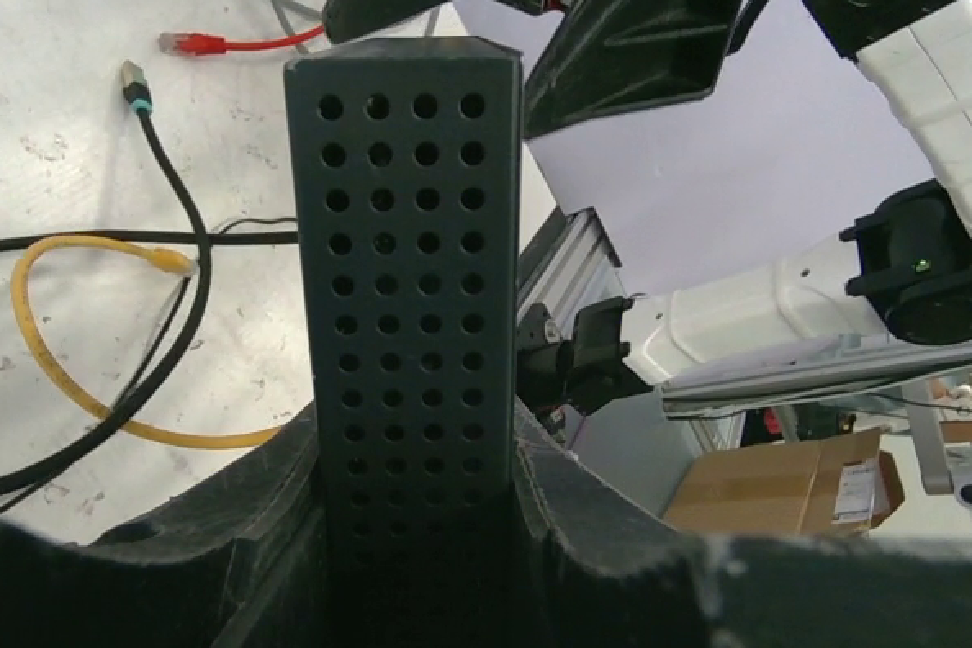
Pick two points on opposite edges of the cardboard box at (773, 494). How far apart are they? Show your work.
Actual size ≈ 26.7 cm
Opposite edges: (667, 509), (897, 477)
Size in pixels = √((897 − 667)² + (509 − 477)²) = 232 px
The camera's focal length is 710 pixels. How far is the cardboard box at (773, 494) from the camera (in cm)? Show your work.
Distance from the camera = focal length × actual size ÷ size in pixels = 710 × 26.7 ÷ 232 = 81.7 cm
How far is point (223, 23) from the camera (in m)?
0.54
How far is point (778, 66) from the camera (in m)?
0.72
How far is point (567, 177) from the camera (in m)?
0.91
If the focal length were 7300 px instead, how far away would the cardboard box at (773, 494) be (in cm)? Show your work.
Distance from the camera = focal length × actual size ÷ size in pixels = 7300 × 26.7 ÷ 232 = 840.1 cm
